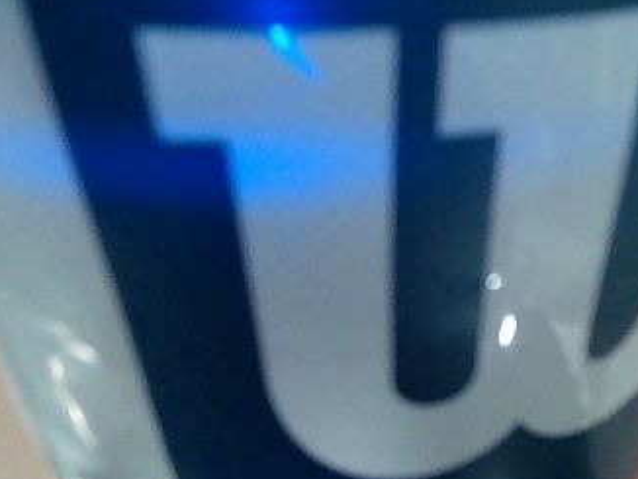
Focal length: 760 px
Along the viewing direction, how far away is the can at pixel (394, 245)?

Roughly 67 mm from the viewpoint.

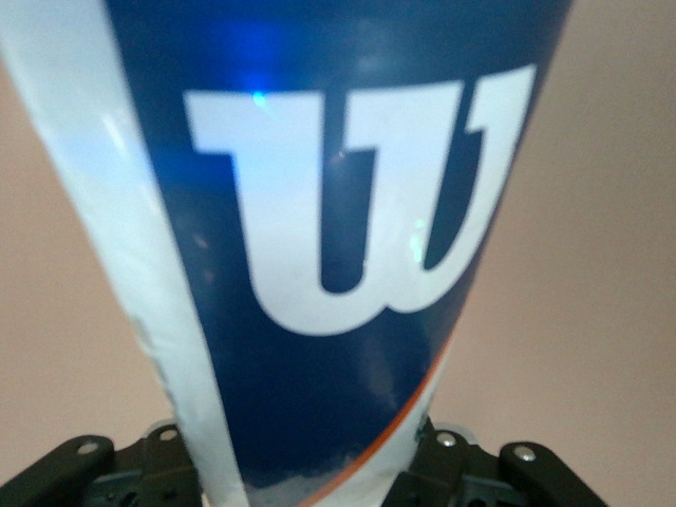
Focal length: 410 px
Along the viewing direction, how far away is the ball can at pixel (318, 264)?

Roughly 77 mm from the viewpoint.

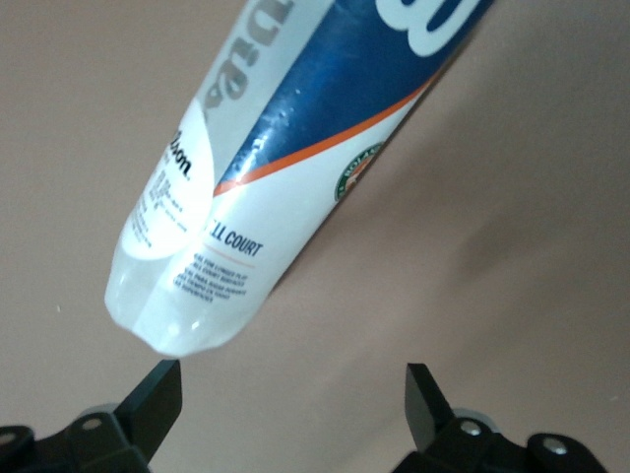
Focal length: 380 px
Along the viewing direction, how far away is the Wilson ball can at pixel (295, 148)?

Roughly 134 mm from the viewpoint.

